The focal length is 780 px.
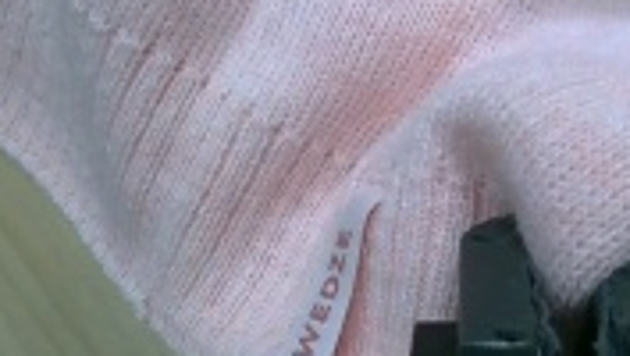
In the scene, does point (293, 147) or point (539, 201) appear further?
point (293, 147)

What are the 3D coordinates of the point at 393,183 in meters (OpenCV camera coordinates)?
(0.014, 0.001, 0.132)

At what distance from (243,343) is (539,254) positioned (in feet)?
0.260

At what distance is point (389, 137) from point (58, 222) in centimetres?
33.4

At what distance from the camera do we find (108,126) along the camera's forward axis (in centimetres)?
16.6

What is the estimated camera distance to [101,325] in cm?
39.3

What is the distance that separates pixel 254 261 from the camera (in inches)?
6.20

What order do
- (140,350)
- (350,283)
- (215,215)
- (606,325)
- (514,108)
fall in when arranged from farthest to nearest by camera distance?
1. (140,350)
2. (215,215)
3. (350,283)
4. (514,108)
5. (606,325)

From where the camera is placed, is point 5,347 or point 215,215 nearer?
point 215,215

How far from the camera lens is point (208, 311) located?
0.162 meters

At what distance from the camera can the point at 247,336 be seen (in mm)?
155

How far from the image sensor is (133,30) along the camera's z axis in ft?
0.511

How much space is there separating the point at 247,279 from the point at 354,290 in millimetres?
28

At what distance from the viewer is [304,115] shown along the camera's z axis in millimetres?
149

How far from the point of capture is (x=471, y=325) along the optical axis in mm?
78

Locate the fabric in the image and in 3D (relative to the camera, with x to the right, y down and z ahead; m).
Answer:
(411, 1), at (0.018, -0.032, 0.141)

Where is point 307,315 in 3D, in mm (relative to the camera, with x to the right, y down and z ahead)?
(-1, 25, 145)
